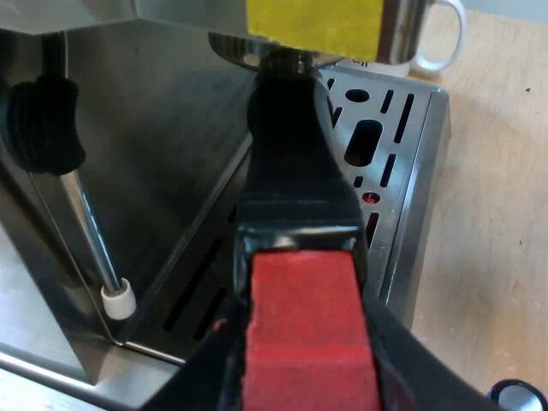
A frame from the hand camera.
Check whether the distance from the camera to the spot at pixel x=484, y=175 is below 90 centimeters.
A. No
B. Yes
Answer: B
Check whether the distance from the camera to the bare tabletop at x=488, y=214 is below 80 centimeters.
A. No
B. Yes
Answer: B
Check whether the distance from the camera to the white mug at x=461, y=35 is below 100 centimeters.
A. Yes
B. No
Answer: A
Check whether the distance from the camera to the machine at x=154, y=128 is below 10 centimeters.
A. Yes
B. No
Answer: B
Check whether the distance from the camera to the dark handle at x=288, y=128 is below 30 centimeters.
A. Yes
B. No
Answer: A
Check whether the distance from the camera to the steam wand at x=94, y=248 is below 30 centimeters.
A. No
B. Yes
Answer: B
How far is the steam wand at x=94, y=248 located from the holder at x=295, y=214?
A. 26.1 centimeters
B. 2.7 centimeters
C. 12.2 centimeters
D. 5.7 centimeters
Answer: C
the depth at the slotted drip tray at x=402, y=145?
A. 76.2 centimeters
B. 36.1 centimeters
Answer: B
